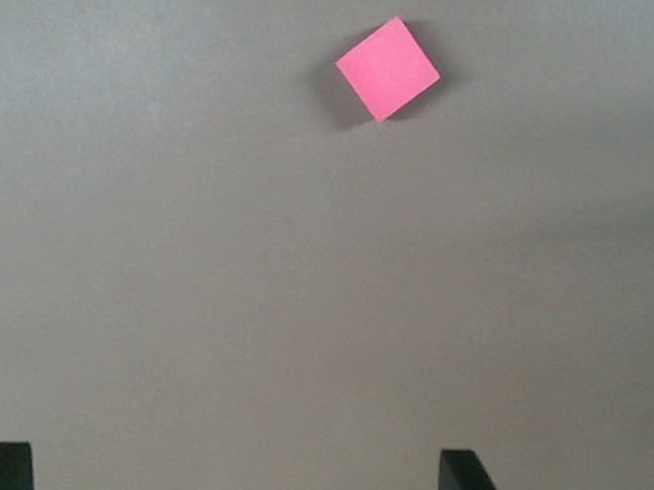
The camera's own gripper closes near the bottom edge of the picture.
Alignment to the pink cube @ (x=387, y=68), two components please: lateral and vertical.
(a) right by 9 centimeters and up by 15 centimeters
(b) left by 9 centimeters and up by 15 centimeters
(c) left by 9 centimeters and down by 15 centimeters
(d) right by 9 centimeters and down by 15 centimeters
a
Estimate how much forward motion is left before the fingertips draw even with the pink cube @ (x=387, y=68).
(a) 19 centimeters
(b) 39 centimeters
b
